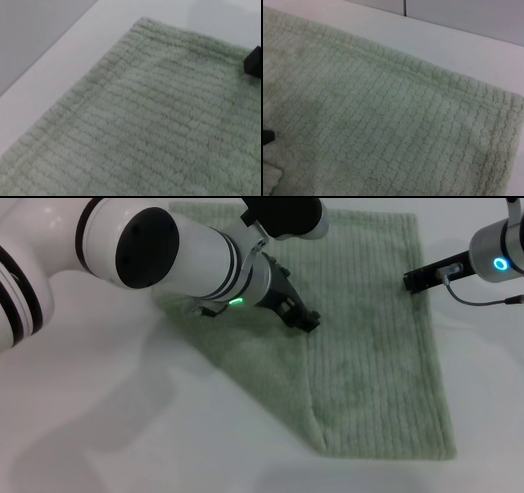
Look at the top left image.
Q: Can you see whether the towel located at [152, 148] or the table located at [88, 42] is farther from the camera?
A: the table
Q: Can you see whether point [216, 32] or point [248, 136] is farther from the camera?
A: point [216, 32]
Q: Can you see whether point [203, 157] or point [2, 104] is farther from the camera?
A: point [2, 104]
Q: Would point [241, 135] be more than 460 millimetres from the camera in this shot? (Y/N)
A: N
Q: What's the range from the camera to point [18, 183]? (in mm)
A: 253 millimetres
